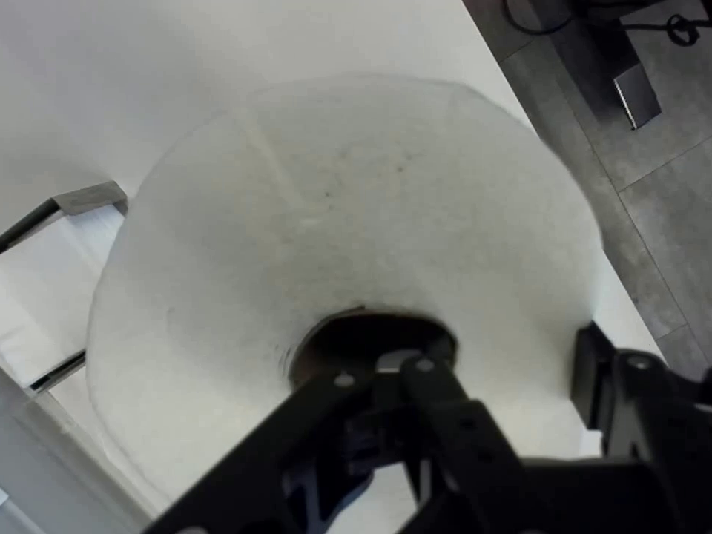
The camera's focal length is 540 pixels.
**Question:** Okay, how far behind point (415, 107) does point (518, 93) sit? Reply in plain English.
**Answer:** Close to 125.2 cm.

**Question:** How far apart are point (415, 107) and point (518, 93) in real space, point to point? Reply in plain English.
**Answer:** About 138.0 cm apart.

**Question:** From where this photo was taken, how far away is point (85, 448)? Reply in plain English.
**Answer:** It's about 64.9 cm away.

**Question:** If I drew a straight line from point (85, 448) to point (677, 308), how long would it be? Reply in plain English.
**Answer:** That's roughly 155.6 cm.

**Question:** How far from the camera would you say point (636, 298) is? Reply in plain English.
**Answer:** About 156.1 cm from the camera.

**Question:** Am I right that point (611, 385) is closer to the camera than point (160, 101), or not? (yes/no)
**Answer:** yes

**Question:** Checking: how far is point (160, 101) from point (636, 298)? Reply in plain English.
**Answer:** They're about 144.2 cm apart.

